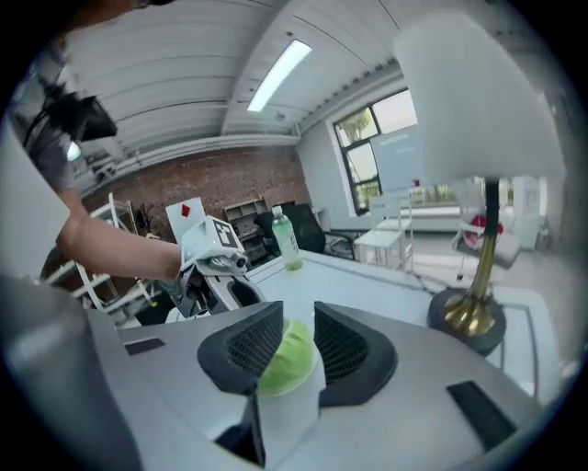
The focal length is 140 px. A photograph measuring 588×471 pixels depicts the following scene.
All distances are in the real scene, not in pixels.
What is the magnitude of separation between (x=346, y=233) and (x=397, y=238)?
1.967m

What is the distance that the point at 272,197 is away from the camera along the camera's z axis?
3154mm

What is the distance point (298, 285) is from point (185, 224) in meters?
2.104

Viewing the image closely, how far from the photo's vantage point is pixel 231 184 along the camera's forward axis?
8.579 feet

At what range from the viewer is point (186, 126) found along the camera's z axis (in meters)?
1.676

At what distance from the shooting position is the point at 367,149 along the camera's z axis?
234.7 cm

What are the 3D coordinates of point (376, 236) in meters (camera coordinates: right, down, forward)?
(0.880, 0.010, 1.367)

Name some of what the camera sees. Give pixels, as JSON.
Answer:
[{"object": "cabbage", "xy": [287, 358]}]

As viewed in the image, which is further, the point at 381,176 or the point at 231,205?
the point at 231,205

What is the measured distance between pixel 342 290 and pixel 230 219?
2668mm

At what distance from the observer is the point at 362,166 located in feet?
8.569

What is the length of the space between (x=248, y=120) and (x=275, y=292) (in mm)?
3204

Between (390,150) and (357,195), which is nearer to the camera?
(390,150)

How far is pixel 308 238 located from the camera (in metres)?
1.281

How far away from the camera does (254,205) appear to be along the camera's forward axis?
283.1 centimetres

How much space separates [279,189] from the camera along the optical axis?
3.255 metres

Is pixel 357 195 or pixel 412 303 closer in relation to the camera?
pixel 412 303

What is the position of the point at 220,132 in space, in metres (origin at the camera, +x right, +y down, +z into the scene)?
(-1.364, -1.929, 2.039)
